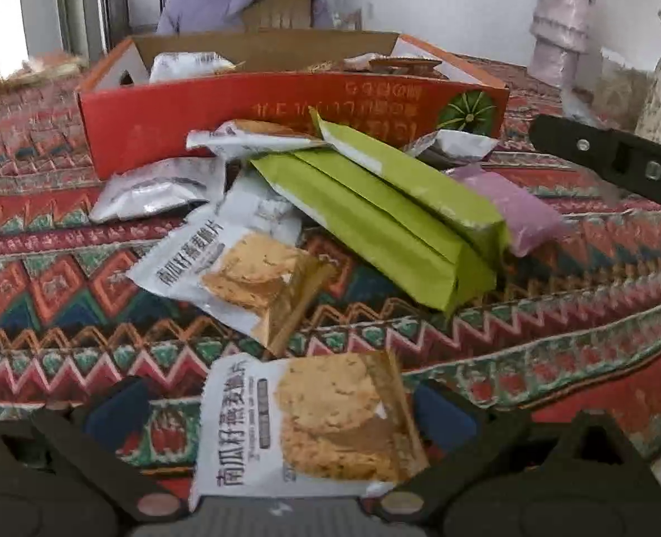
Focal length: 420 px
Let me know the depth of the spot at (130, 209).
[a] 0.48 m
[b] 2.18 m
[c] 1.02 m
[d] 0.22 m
d
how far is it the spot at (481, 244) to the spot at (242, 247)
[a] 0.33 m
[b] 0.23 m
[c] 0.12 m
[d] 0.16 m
c
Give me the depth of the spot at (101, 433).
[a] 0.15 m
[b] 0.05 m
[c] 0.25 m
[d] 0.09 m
d
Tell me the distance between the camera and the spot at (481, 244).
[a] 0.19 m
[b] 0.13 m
a
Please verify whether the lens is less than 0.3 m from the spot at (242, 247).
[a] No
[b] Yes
b
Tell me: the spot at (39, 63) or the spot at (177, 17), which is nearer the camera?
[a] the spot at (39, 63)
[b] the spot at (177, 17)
a
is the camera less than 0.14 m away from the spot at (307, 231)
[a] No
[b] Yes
a
